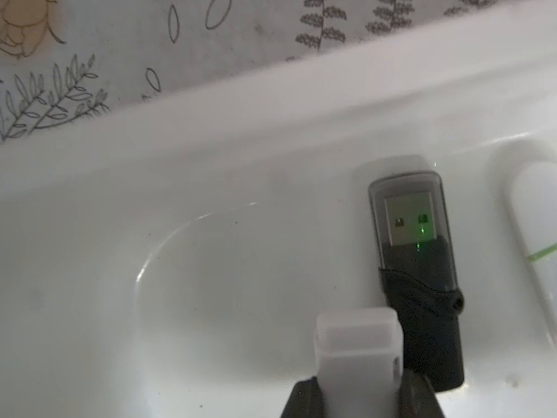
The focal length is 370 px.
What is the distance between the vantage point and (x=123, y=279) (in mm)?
116

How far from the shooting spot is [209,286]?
0.350 feet

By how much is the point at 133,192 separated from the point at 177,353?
43 millimetres

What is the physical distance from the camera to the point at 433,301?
0.091m

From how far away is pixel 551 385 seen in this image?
9.0 cm

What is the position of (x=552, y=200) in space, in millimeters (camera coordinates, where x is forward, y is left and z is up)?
(80, -67, 2)

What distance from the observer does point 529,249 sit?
0.084 metres

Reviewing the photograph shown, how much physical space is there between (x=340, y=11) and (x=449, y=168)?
1.80 inches

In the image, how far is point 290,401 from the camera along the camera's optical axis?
0.291 feet

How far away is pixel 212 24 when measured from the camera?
0.320 ft

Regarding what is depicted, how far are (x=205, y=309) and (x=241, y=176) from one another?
1.37 inches

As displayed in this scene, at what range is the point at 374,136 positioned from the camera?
90 millimetres

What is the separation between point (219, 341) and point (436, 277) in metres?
0.060

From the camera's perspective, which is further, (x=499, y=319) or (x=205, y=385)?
(x=205, y=385)

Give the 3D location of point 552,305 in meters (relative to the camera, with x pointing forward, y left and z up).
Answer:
(0.085, -0.069, -0.023)

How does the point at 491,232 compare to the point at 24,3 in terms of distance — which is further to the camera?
the point at 24,3

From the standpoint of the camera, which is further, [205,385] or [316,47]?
[205,385]

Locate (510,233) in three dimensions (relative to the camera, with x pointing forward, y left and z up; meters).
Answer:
(0.084, -0.058, -0.006)

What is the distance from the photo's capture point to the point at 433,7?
8.2cm

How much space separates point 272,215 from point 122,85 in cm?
5.1
